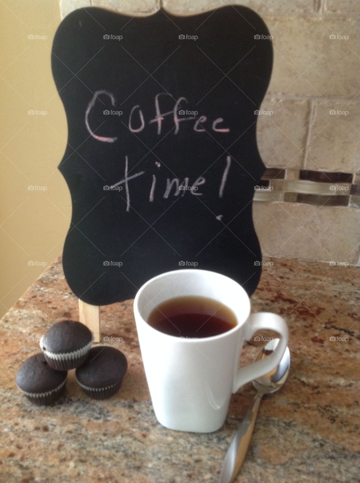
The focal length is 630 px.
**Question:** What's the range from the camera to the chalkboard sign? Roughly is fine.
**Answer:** 587mm

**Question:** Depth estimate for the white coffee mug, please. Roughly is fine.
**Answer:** 504mm

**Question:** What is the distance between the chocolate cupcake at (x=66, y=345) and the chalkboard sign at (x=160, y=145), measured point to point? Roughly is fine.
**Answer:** 201mm

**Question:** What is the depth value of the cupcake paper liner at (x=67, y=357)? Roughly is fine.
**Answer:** 556mm

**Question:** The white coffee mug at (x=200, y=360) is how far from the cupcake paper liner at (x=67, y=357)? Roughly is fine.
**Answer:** 127mm

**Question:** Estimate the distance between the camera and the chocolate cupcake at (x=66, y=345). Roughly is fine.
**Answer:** 555mm

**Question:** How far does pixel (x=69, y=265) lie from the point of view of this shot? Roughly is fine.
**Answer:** 628mm

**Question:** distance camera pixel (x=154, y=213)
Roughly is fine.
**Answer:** 609mm

